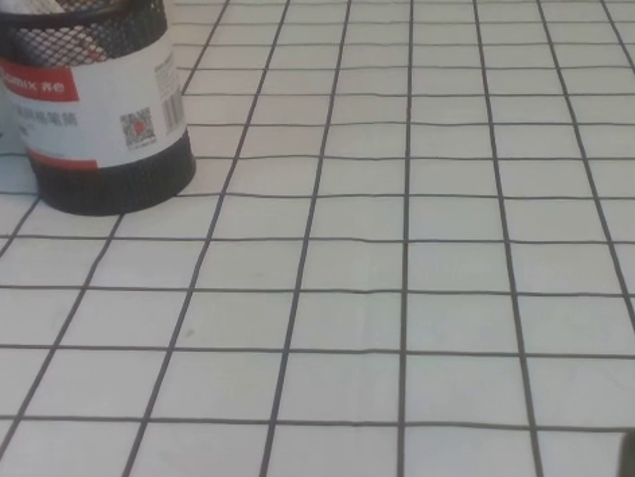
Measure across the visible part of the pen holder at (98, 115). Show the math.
Real size ≈ 7.9 cm
Edges: (13, 114), (180, 80)
Size in the image = √((180 − 13)² + (114 − 80)²) = 170 px
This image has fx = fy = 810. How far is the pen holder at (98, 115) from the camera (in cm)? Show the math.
Depth = focal length × real size ÷ size in the image = 810 × 7.9 ÷ 170 = 37.6 cm
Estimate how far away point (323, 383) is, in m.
0.319
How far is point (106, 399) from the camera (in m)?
0.316
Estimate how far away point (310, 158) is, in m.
0.451
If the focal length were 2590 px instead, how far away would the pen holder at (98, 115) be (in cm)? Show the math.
Depth = focal length × real size ÷ size in the image = 2590 × 7.9 ÷ 170 = 120.4 cm
